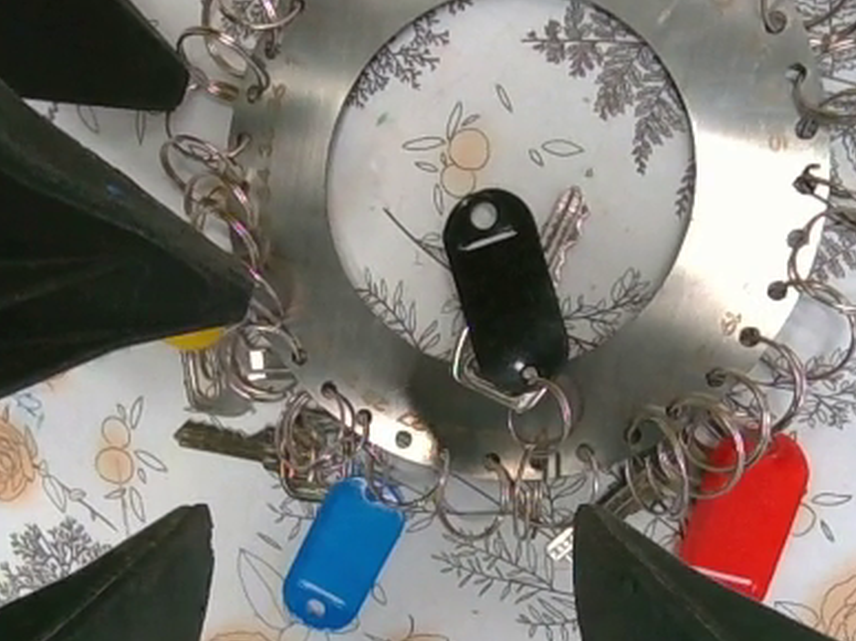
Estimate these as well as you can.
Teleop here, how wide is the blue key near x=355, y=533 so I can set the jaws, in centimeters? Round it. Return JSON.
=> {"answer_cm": 2}
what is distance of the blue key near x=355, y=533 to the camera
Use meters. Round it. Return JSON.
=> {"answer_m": 0.23}
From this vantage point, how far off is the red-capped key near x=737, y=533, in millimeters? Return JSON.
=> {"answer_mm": 200}
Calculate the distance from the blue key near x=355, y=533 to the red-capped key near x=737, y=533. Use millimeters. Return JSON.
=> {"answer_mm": 94}
